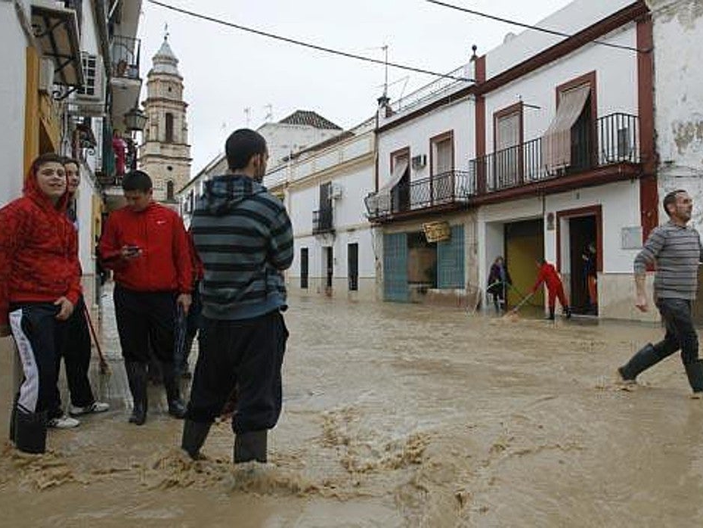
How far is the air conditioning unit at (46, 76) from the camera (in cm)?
481.8
